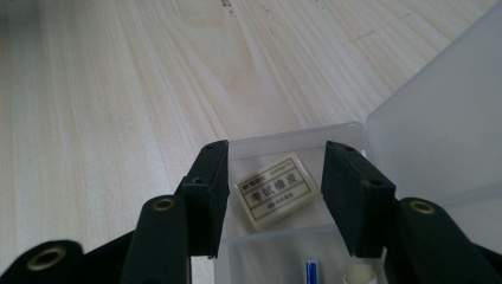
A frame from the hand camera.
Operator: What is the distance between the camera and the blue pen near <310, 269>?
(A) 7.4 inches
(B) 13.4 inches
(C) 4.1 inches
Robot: C
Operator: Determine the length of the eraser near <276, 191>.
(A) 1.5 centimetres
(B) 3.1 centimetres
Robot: B
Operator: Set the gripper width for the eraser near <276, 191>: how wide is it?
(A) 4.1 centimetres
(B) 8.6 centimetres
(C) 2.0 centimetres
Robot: C
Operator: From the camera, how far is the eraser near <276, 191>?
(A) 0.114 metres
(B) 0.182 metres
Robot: A
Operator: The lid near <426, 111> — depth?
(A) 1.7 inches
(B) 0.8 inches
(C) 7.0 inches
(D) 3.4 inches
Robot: D
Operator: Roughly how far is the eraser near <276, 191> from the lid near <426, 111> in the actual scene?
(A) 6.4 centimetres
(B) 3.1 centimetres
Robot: A
